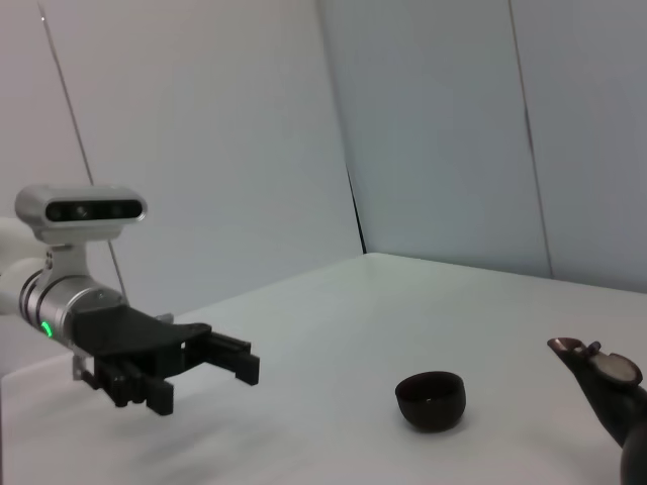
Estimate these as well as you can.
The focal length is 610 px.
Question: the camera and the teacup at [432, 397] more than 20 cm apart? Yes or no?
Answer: yes

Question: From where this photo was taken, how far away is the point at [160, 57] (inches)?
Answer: 34.5 in

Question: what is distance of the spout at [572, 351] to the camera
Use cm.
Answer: 29.9 cm

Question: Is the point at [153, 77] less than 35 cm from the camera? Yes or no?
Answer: no

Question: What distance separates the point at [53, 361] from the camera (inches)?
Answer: 32.6 in

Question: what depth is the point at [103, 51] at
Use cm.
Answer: 84.2 cm

